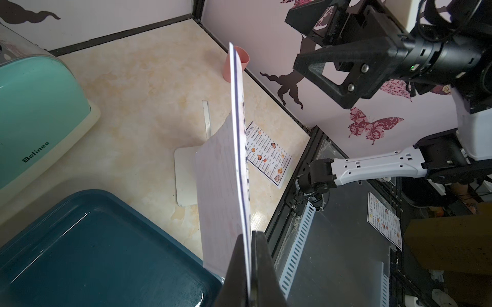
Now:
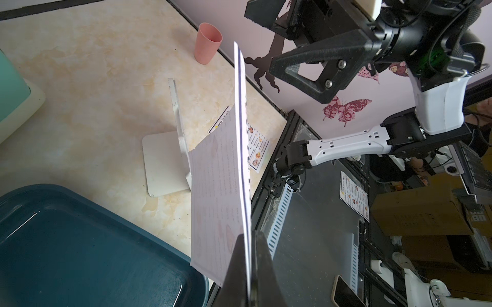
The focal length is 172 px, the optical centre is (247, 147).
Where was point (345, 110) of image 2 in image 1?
[373, 128]
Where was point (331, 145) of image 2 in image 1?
[358, 165]
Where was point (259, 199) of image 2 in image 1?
[280, 216]
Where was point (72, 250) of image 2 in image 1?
[112, 250]
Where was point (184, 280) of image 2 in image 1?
[205, 290]
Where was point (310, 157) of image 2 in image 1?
[334, 177]
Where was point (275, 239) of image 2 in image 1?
[295, 260]
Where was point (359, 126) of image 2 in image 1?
[389, 147]
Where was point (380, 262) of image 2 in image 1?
[416, 299]
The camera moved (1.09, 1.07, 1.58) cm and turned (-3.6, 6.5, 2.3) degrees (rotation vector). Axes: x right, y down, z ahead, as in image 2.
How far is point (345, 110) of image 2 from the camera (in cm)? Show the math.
Same point in image 1: (373, 128)
Lens distortion: small
Corrected for the turn = (373, 128) rotated by (3.6, -6.5, -2.3) degrees = (345, 114)
Disparity in y = 114 - 110 = 4 px, too small to triangulate
Depth by eye ~ 72.9 cm
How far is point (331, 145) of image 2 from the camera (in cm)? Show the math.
Same point in image 1: (358, 165)
Lens distortion: small
Corrected for the turn = (358, 165) rotated by (3.6, -6.5, -2.3) degrees = (332, 150)
Disparity in y = 150 - 145 = 5 px, too small to triangulate
Depth by eye ~ 48.0 cm
